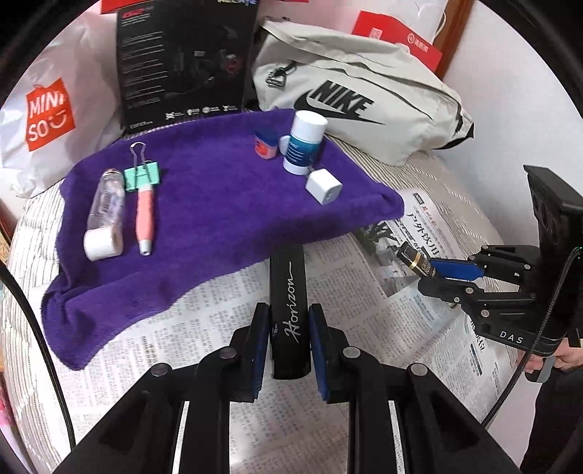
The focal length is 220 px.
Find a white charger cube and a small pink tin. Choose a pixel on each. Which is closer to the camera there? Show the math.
White charger cube: at (323, 186), depth ~ 22.5 cm
Small pink tin: at (265, 144), depth ~ 24.8 cm
Comparison: 22.5 < 24.8
Answer: white charger cube
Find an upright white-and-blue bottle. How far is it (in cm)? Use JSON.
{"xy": [304, 142], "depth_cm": 22.3}
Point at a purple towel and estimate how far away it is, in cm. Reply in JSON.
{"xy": [226, 204], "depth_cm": 21.8}
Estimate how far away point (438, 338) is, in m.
0.170
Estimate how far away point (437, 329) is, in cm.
18.0
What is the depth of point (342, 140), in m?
0.344
